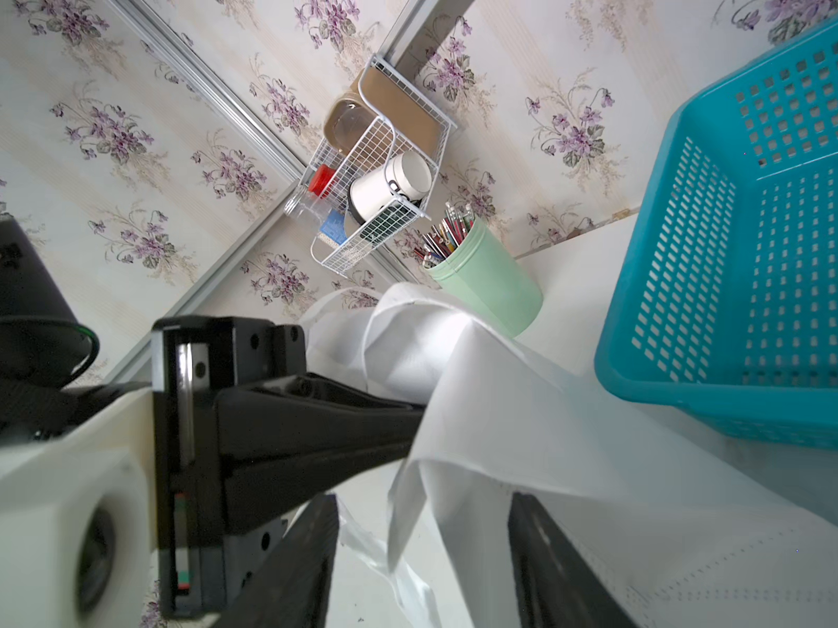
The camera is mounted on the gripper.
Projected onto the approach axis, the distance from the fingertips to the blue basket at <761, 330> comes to 7.4 inches.
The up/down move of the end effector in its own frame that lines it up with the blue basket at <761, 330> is 2.0 inches down.
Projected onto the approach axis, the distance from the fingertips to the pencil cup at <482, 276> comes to 15.2 inches.
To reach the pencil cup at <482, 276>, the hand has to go right.
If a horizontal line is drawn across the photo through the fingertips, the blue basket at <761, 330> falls above it.
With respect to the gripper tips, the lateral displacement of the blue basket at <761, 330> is 10.8 inches to the right.
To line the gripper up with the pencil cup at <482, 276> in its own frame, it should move 3.3 inches to the right and 3.3 inches down.
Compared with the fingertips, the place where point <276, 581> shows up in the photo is lower.
